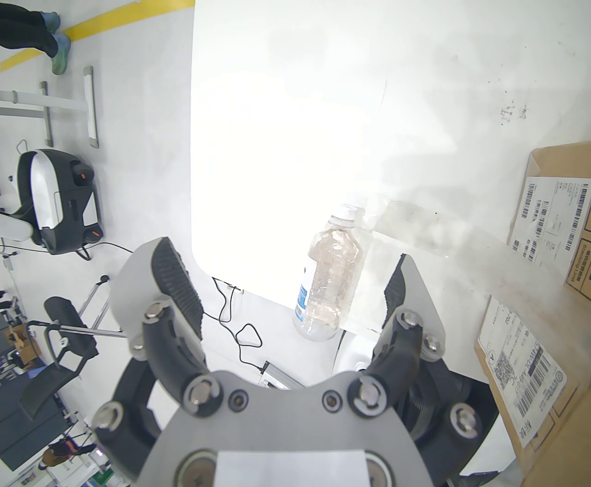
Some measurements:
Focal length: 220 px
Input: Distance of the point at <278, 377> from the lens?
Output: 121.6 cm
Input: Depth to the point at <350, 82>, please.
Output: 24.5 cm
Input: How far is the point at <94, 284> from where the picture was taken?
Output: 181.2 cm
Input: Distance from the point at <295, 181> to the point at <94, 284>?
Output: 228.8 cm
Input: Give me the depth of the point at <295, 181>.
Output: 30.4 cm
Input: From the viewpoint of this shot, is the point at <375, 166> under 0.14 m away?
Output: no
